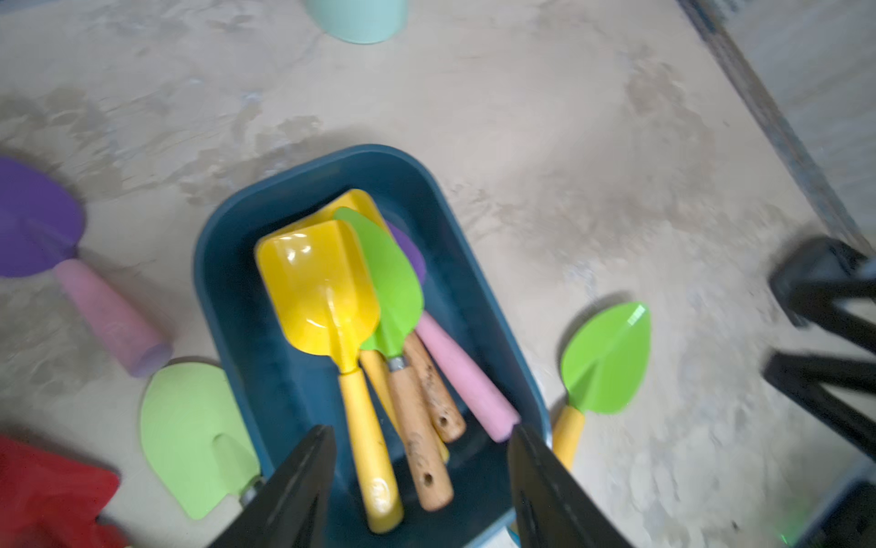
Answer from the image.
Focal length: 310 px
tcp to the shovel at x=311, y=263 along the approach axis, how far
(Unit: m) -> 0.123
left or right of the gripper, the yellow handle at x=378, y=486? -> left
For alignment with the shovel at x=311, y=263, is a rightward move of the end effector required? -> No
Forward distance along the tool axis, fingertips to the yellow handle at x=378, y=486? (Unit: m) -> 0.058
